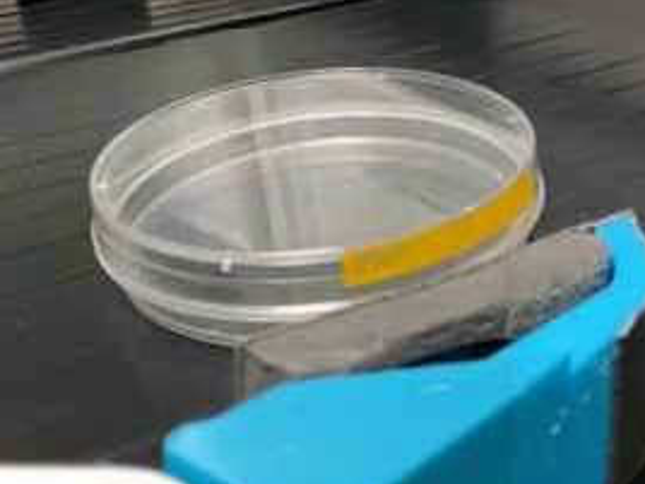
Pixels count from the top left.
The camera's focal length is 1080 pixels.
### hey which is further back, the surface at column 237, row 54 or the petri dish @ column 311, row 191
The surface at column 237, row 54, it's more distant.

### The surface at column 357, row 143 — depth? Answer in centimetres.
Its depth is about 25.9cm.

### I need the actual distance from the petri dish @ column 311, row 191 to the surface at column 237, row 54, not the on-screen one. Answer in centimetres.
Estimated: 12.9cm.

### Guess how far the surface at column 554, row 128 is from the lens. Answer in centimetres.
27.4cm or so.

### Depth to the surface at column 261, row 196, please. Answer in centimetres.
That's 24.1cm.

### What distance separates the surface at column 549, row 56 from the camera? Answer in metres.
It's roughly 0.326m from the lens.

